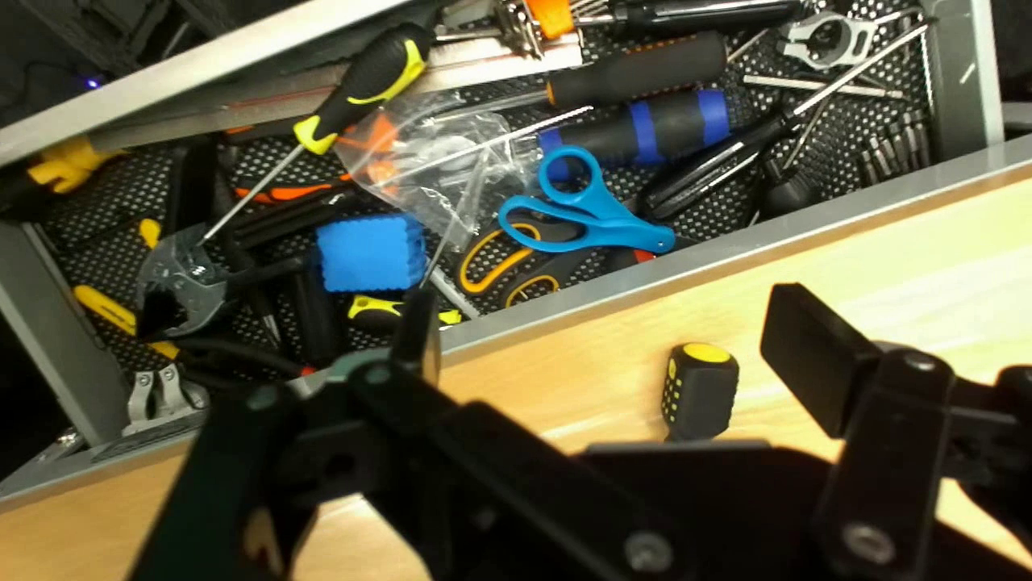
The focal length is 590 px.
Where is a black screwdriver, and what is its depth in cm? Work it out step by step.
Pixel: (701, 392)
Endpoints: (662, 389), (734, 398)
Size in pixels = √((734 - 662)² + (398 - 389)²) = 73 px
Actual size ≈ 3.9 cm
Depth = focal length × actual size / size in pixels = 590 × 3.9 / 73 = 31.5 cm
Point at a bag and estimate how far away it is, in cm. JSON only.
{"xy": [439, 186], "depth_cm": 41.9}
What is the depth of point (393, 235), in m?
0.40
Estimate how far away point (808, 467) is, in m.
0.09
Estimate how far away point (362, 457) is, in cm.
10.1
